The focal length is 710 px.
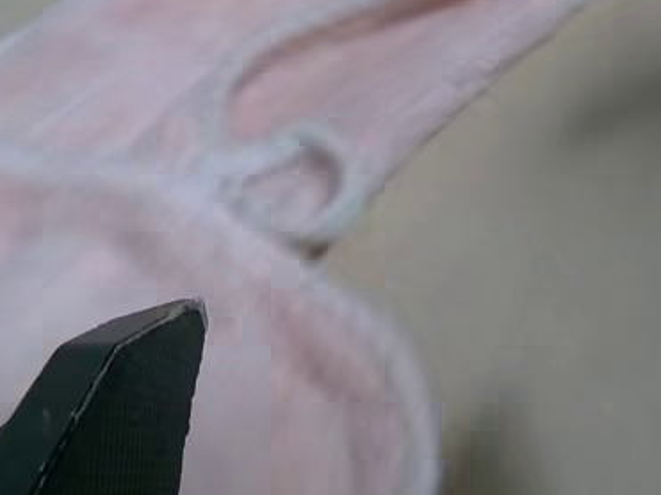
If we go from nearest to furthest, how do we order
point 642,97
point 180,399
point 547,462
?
point 180,399, point 547,462, point 642,97

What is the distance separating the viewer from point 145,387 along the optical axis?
8.2 centimetres

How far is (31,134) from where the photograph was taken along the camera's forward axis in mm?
224

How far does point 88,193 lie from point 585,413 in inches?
5.63

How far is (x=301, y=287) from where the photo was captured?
0.163 metres

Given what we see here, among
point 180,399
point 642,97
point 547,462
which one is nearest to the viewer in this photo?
point 180,399

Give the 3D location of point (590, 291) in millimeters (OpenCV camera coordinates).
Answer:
(56, 9, 146)

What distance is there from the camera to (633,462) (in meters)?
0.122

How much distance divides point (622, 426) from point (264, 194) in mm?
103

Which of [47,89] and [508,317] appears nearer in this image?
[508,317]

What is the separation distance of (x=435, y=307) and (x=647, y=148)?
6.7 cm

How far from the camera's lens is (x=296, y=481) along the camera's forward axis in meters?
0.133

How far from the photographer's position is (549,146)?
175 mm

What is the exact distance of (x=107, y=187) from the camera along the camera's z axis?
20.0 centimetres

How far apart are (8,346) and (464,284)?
0.359 feet

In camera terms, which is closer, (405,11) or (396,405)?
(396,405)

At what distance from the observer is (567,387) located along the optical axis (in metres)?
0.134

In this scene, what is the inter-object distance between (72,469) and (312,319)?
94 mm

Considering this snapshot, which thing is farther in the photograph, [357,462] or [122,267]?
[122,267]

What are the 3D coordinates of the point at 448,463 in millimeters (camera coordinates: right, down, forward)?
(22, 41, 130)

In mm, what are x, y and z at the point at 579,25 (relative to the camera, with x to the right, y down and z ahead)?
(72, -64, 199)

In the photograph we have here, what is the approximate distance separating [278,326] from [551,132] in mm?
85

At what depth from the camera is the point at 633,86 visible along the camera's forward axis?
180mm
